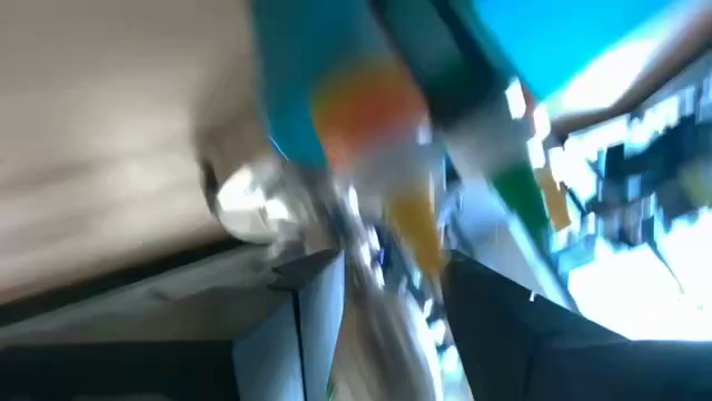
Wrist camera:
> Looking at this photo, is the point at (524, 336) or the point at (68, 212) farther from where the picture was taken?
The point at (68, 212), I'd say.
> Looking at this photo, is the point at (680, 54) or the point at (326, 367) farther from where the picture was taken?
The point at (680, 54), I'd say.
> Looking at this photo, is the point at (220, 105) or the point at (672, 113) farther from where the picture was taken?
The point at (672, 113), I'd say.
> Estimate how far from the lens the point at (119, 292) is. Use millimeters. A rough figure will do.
Roughly 294 millimeters from the viewpoint.
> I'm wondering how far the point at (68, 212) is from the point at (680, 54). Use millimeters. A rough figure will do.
About 500 millimeters, straight-line.
